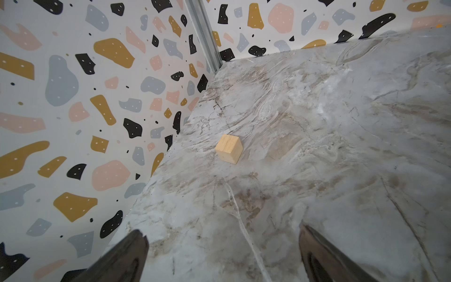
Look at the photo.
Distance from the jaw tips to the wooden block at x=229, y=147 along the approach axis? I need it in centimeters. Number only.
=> 14.6
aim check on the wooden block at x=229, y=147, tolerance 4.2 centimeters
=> yes
